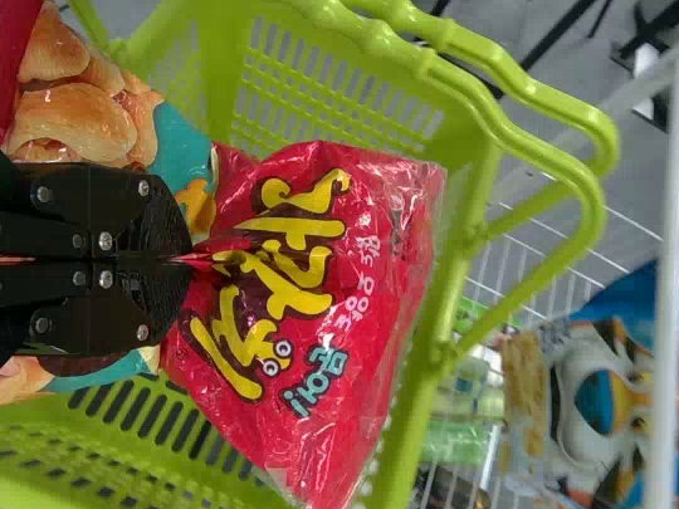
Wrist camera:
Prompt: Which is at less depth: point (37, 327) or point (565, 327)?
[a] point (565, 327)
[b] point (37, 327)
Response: [b] point (37, 327)

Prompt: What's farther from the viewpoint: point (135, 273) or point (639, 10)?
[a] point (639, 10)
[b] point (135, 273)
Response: [a] point (639, 10)

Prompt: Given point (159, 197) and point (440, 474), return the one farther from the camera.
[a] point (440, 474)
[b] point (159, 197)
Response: [a] point (440, 474)

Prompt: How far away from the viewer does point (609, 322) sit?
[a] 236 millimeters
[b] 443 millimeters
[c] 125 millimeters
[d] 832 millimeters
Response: [b] 443 millimeters

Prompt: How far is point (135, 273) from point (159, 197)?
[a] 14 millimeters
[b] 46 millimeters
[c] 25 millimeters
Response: [c] 25 millimeters

